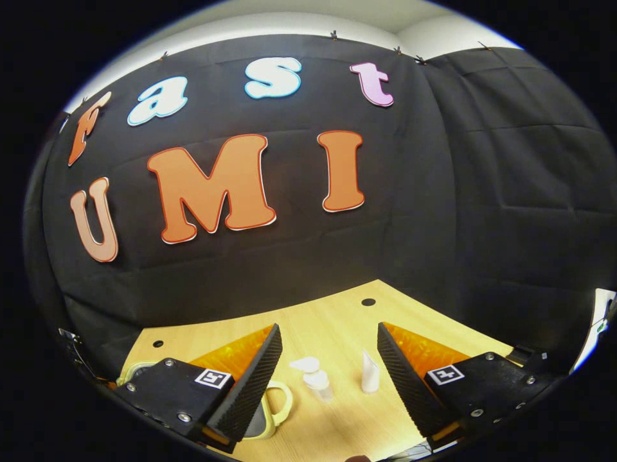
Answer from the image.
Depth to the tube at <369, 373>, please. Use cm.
28.7
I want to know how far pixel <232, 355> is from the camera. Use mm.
91
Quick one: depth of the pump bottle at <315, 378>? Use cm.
28.4
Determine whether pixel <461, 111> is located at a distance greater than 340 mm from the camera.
yes
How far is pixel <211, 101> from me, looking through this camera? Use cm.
47.0
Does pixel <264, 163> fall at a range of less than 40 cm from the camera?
no
